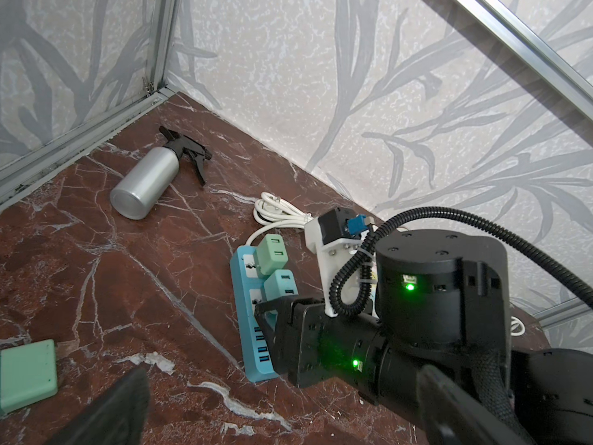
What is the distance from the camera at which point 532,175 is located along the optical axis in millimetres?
621

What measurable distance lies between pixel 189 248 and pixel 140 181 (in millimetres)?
103

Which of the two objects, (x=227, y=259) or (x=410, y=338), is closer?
(x=410, y=338)

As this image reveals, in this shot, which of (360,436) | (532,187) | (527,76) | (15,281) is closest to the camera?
(15,281)

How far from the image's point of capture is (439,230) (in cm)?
19.2

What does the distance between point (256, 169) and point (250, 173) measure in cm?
2.3

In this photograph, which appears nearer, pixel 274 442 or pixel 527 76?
pixel 274 442

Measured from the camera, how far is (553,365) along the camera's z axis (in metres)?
0.164

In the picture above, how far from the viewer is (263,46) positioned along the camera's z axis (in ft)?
1.804

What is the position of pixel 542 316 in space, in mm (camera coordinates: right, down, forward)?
(719, 259, 835)

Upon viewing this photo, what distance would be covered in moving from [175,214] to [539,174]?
2.430 ft

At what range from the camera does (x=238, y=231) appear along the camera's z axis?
1.444ft

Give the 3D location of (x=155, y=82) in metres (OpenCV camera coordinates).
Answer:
(-0.309, -0.286, 0.588)

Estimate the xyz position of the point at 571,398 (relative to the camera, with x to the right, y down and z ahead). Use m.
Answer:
(0.137, 0.083, 0.143)

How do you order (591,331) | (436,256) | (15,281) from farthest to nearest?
(591,331) > (15,281) > (436,256)

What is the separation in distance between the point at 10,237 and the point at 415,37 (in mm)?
651

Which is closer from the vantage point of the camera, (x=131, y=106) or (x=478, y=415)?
(x=478, y=415)

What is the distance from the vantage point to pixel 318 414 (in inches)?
13.07

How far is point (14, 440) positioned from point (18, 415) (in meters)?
0.016

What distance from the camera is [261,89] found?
23.60 inches

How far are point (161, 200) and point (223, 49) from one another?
1.141 ft

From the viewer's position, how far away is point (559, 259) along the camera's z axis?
2.409 feet

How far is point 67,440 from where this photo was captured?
2.38 inches
